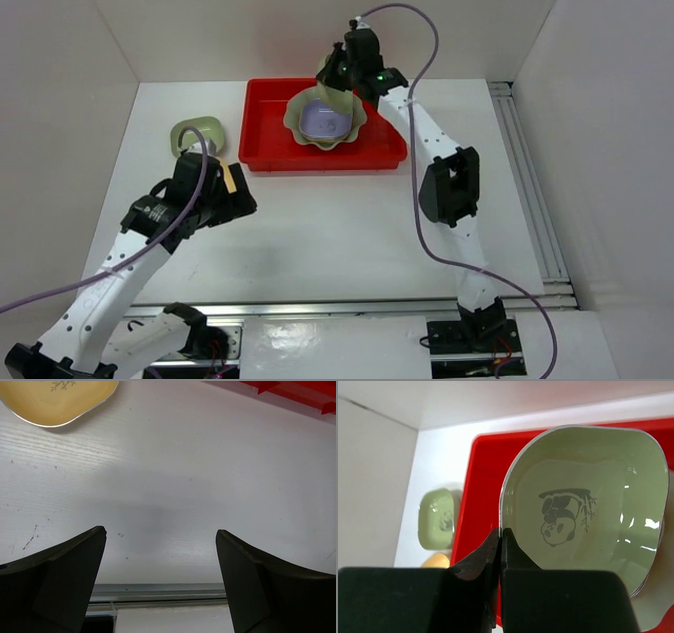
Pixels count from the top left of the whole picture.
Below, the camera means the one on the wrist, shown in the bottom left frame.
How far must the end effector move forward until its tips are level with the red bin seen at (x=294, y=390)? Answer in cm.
Approx. 26.6 cm.
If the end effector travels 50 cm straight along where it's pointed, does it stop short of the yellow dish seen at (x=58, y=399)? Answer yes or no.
No.
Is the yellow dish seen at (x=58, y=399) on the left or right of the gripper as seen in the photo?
Left.
